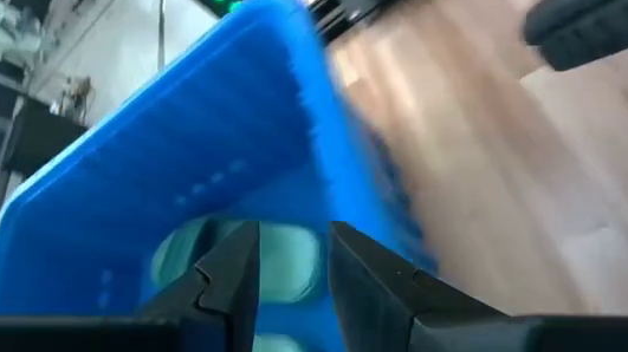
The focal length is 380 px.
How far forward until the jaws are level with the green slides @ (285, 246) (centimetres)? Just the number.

25.6

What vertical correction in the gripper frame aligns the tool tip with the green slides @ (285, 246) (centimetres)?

down: 15.5

